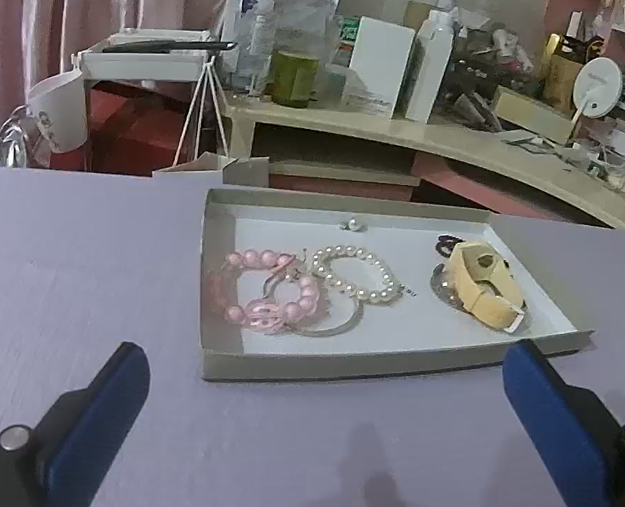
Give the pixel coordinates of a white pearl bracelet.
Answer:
[354,273]

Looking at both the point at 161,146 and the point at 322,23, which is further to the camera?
the point at 322,23

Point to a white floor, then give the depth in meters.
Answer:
(283,432), 0.220 meters

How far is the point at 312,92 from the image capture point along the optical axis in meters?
0.788

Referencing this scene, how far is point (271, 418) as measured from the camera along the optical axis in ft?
0.742

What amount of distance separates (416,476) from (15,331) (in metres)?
0.258

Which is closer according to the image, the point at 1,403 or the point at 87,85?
the point at 1,403

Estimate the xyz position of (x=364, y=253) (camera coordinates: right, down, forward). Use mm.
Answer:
(44, 0, 371)

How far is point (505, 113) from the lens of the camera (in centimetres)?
94.9

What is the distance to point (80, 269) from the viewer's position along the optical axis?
0.959 ft

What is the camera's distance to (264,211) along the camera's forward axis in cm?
39.2

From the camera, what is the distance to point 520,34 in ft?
3.444

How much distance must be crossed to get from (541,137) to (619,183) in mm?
233

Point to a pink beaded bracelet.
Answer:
[260,293]

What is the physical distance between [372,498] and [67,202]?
355 mm

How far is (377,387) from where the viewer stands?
25.8cm

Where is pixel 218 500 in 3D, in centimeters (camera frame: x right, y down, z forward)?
(-4.6, 11.9, 18.0)

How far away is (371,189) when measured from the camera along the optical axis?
2.758ft

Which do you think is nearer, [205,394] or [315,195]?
[205,394]

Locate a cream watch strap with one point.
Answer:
[484,293]

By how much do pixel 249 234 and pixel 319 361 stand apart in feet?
0.537
